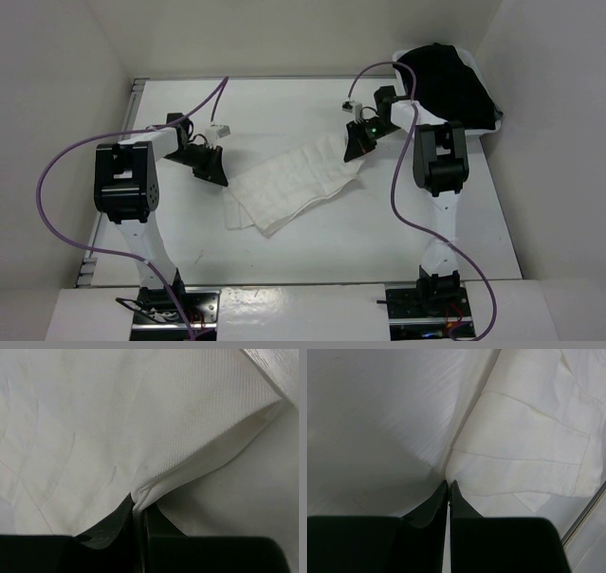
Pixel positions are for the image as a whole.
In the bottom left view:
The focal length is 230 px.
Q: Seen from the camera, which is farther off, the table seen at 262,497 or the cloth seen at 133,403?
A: the cloth
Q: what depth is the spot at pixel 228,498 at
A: 0.121 meters
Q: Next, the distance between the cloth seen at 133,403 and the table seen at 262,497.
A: 0.086 meters
